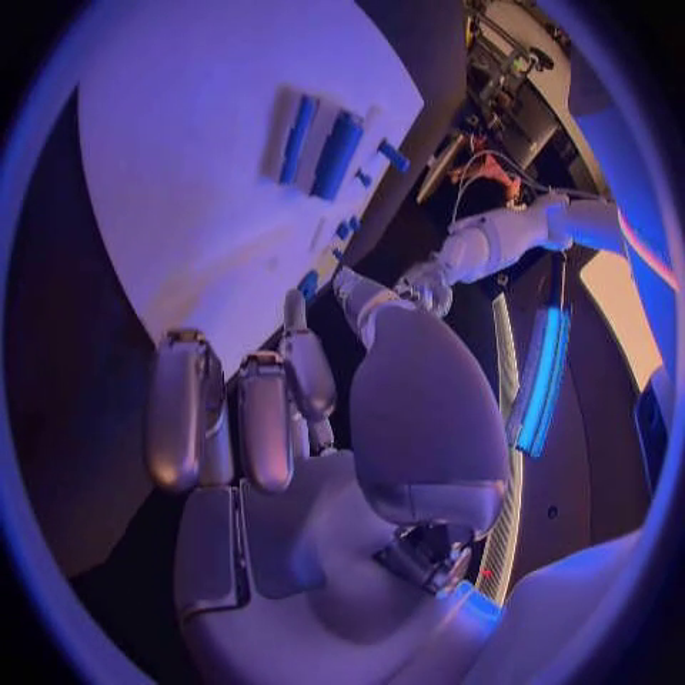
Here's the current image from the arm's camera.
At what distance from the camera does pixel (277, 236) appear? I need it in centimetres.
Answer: I'd say 17.9 centimetres.
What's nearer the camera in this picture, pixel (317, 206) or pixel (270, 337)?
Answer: Pretty sure it's pixel (317, 206).
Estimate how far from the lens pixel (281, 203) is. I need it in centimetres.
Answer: It's roughly 15.0 centimetres from the lens.
